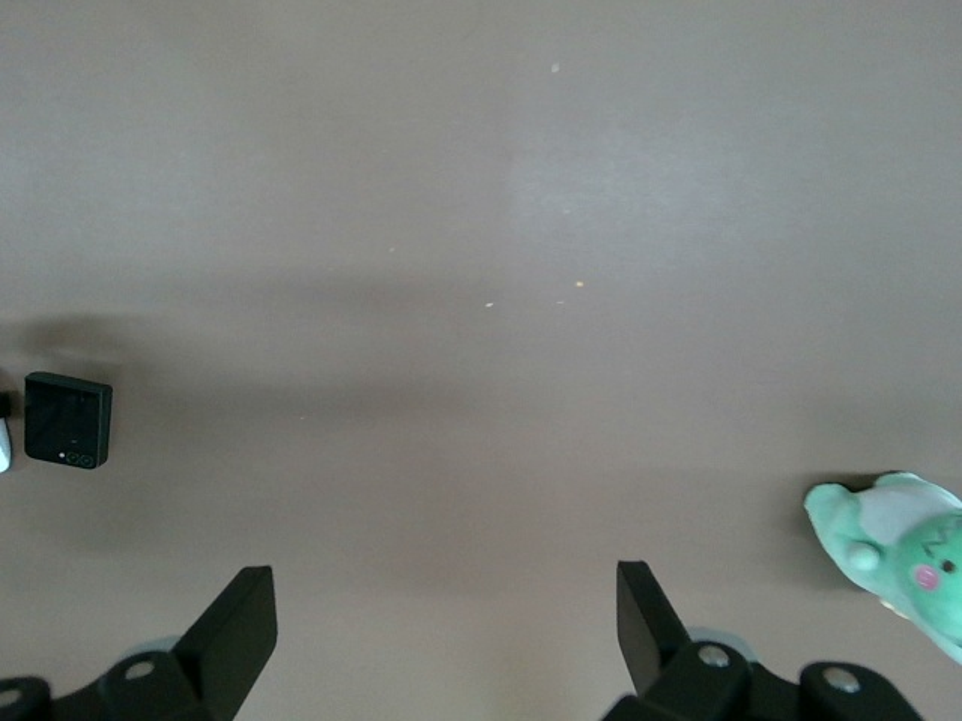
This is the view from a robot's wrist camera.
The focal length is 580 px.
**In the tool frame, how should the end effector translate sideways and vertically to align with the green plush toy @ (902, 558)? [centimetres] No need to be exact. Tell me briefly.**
It's 32 cm right and 11 cm down.

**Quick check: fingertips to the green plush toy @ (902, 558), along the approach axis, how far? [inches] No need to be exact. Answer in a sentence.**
Along the tool axis, the green plush toy @ (902, 558) sits beyond the tool tip by 10 in.

